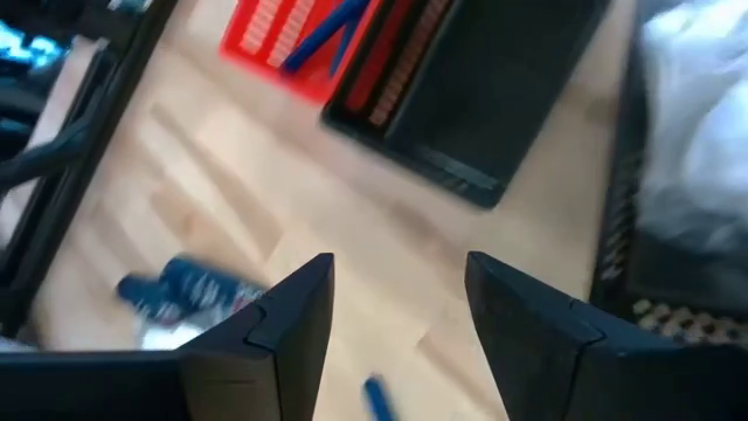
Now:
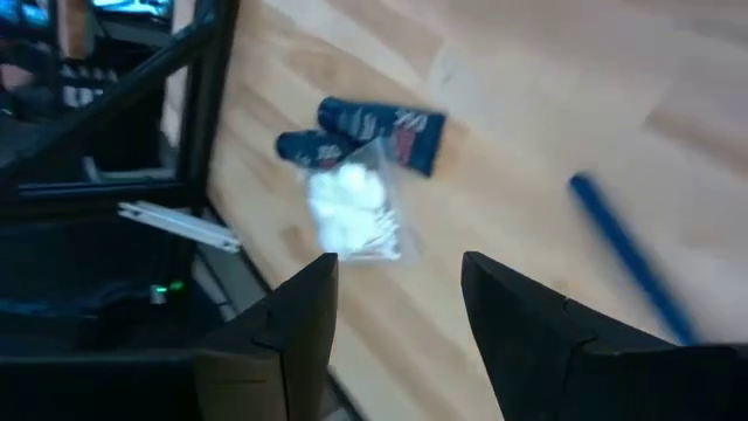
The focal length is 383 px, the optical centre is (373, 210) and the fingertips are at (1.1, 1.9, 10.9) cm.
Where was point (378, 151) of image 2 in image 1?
[215, 320]
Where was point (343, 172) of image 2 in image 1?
[179, 332]
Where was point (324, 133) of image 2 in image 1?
[168, 289]
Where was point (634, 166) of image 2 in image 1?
[408, 380]
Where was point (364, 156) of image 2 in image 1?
[201, 322]
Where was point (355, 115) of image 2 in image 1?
[200, 280]
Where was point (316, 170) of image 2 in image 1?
[154, 323]
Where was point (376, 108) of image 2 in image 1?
[220, 276]
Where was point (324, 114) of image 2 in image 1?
[172, 270]
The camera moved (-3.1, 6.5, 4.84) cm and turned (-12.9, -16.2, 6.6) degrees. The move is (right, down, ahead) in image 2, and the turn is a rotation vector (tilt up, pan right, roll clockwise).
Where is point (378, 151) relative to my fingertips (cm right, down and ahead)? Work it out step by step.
Same point in image 1: (215, 320)
Lens distortion: small
Corrected for the turn = (215, 320) rotated by (12.9, 16.2, -6.6) degrees = (342, 236)
Parallax in y = 236 - 151 = 85 px
Pixels from centre = 236 - 210 = 26 px
Depth = (focal length · move down - pixels from centre · move ahead) / parallax = (383 · 6.5 - 26 · 4.84) / 85 = (2489.5 - 125.84) / 85 = 2363.66 / 85 = 27.8 cm
Right of the camera = (x - centre x) · depth / focal length = (378 - 373) · 27.8 / 383 = 0.4 cm
Down from the camera = (y - centre y) · depth / focal length = (151 - 210) · 27.8 / 383 = -4.3 cm
Offset = (right, down, depth) - fingertips = (0.4, -4.3, 27.8) - (1.1, 1.9, 10.9) = (-0.7, -6.2, 16.9) cm
Would the fingertips close on that exact spot? no
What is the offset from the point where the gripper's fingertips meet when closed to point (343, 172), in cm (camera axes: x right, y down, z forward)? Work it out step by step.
Same point in image 1: (179, 332)
Lens distortion: small
Corrected for the turn = (179, 332) rotated by (12.9, 16.2, -6.6) degrees = (315, 248)
Parallax in y = 248 - 172 = 76 px
Pixels from centre = 248 - 210 = 38 px
Depth = (focal length · move down - pixels from centre · move ahead) / parallax = (383 · 6.5 - 38 · 4.84) / 76 = (2489.5 - 183.92) / 76 = 2305.58 / 76 = 30.3 cm
Right of the camera = (x - centre x) · depth / focal length = (343 - 373) · 30.3 / 383 = -2.4 cm
Down from the camera = (y - centre y) · depth / focal length = (172 - 210) · 30.3 / 383 = -3.0 cm
Offset = (right, down, depth) - fingertips = (-2.4, -3.0, 30.3) - (1.1, 1.9, 10.9) = (-3.5, -4.9, 19.4) cm
Would the fingertips close on that exact spot? no
